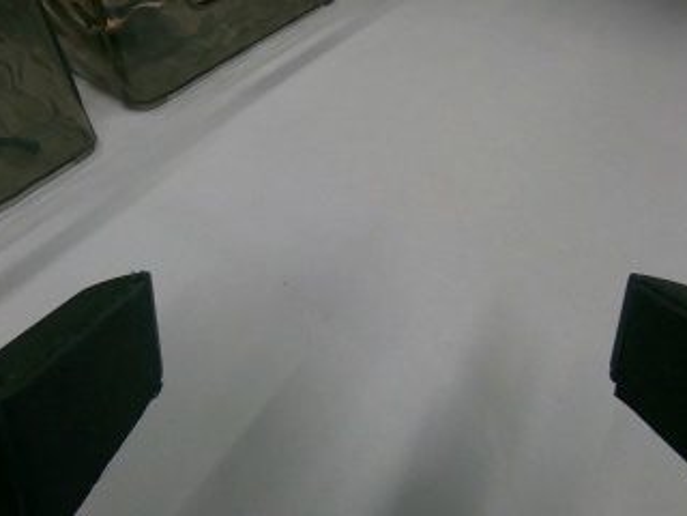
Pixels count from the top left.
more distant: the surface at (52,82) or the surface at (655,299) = The surface at (52,82).
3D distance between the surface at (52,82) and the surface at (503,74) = 19.9 cm.
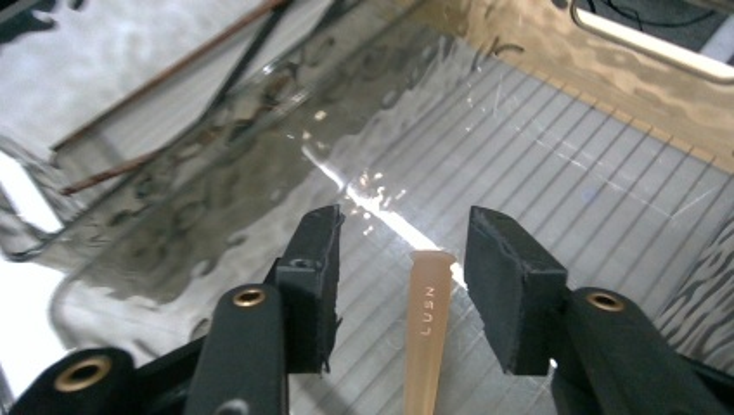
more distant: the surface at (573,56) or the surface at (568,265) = The surface at (573,56).
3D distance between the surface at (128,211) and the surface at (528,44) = 22.3 cm.
